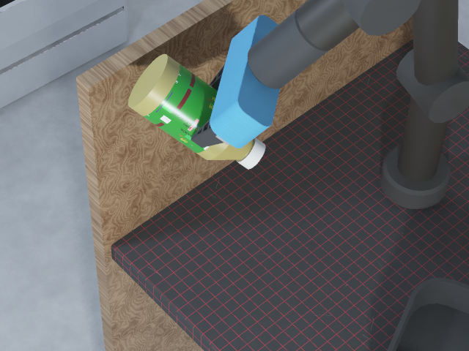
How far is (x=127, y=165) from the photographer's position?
138.9 centimetres

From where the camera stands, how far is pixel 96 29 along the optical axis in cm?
272.0

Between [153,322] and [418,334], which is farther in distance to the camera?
[153,322]

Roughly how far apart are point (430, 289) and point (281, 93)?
0.993ft

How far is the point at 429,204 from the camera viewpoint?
4.944 feet

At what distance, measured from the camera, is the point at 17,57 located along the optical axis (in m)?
2.613

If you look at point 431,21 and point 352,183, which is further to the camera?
point 352,183

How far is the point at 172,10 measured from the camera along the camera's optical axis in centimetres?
289.3

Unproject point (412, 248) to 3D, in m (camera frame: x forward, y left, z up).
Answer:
(1.480, -0.207, -0.086)

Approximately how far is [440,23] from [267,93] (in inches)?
8.75

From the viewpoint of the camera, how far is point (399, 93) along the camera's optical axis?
162.8 centimetres

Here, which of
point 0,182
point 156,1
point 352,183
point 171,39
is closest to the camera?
point 171,39

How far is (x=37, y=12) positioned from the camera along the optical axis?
97.89 inches

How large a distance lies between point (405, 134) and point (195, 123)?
0.342 m

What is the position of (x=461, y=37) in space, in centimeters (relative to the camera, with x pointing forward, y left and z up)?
(286.4, -51.0, 31.1)

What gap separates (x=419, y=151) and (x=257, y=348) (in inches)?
11.49

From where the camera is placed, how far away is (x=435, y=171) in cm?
149.9
